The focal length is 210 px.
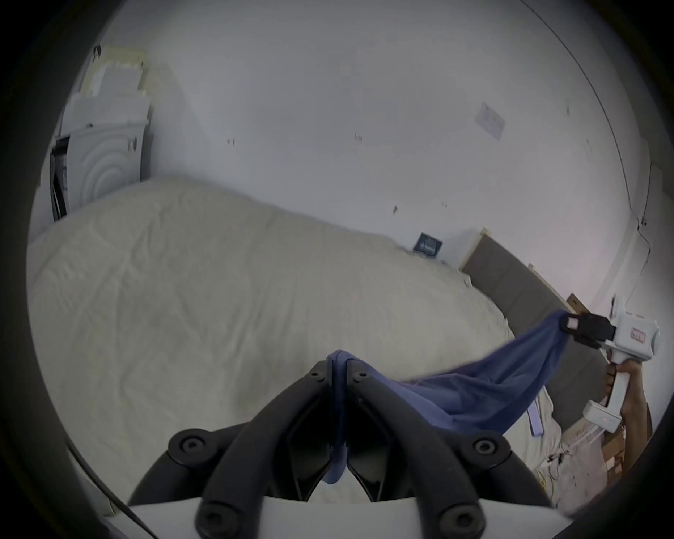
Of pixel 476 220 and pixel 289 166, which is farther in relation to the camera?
pixel 476 220

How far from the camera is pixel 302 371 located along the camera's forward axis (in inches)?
13.52

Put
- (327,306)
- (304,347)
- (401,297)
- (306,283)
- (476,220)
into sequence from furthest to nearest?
1. (476,220)
2. (401,297)
3. (306,283)
4. (327,306)
5. (304,347)

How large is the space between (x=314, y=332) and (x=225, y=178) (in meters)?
1.02

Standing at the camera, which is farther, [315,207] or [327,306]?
[315,207]

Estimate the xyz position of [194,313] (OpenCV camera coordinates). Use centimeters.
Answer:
(-28.6, 8.7, 34.0)

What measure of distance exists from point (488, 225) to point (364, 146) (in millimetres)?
976

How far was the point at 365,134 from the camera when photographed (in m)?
0.89

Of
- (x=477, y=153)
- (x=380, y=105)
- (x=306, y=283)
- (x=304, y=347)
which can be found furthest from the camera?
(x=477, y=153)

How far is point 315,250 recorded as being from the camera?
28.58 inches

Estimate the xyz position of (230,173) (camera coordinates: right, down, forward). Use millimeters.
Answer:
(-588, -534, 957)

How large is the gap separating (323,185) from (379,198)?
310 millimetres

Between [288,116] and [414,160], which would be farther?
[414,160]

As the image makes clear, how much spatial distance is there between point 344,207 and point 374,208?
16.7 cm

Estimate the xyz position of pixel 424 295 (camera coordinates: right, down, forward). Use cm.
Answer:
(33.3, 9.8, 73.3)

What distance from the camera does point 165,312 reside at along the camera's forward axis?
0.31 m

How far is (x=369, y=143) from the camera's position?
90.9 centimetres

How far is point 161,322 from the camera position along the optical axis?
0.951ft

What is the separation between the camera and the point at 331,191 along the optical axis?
1041 millimetres

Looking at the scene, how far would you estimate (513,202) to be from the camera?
1.03m

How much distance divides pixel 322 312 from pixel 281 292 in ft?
0.36

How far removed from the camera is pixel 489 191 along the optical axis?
3.322 ft

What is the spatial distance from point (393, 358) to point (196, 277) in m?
0.50
